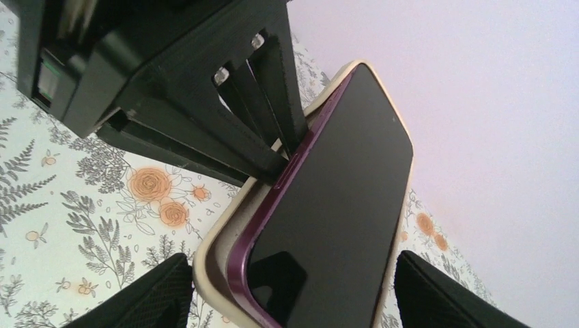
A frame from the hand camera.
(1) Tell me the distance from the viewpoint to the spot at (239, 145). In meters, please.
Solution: Roughly 0.09m from the viewpoint.
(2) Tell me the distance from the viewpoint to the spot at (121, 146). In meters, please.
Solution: Roughly 0.11m from the viewpoint.
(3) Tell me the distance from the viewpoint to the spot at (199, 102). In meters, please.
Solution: Roughly 0.08m from the viewpoint.
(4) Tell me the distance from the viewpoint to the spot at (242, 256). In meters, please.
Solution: Roughly 0.08m from the viewpoint.
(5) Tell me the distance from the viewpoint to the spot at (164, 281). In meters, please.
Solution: Roughly 0.08m from the viewpoint.
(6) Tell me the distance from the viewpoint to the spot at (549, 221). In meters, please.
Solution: Roughly 0.41m from the viewpoint.
